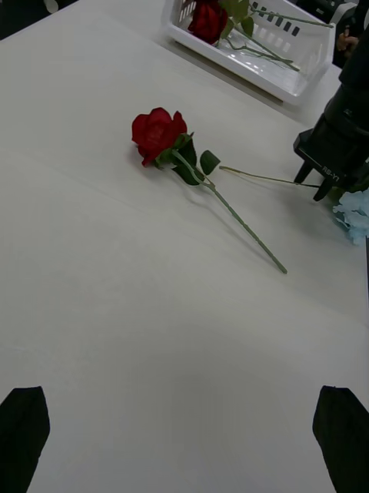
the bloom @ (x=153, y=134) span across:
5cm
camera depth of the stem @ (x=177, y=155):
45cm
viewer distance to the bloom @ (x=153, y=134):
43cm
